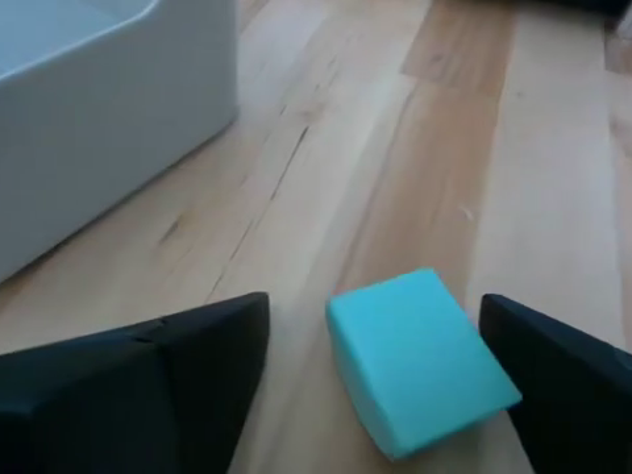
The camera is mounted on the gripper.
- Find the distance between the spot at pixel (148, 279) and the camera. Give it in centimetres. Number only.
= 10.9
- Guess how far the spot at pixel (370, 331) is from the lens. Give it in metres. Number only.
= 0.083
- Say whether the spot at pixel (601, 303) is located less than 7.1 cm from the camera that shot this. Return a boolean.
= false
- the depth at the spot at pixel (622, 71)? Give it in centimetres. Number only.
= 17.3
